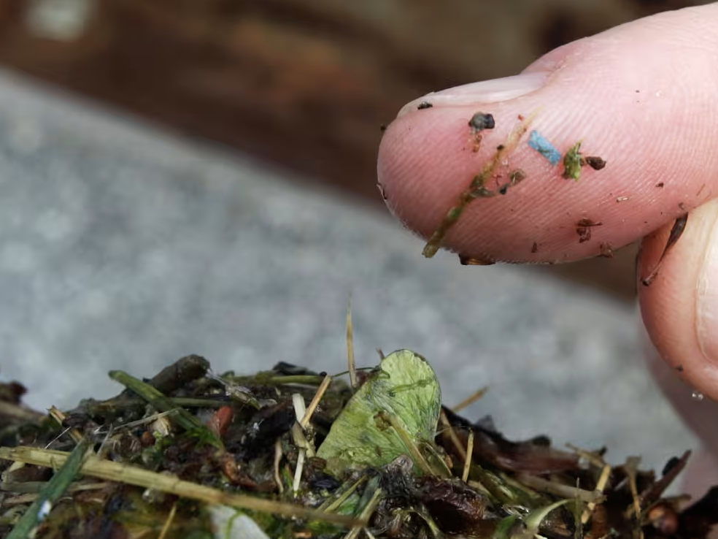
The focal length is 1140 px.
### Planning a pinch grasp on the green leaf seen at (381, 402): how wide is it?
0.7cm.

### Let me know the depth of the green leaf seen at (381, 402).
10.3cm.

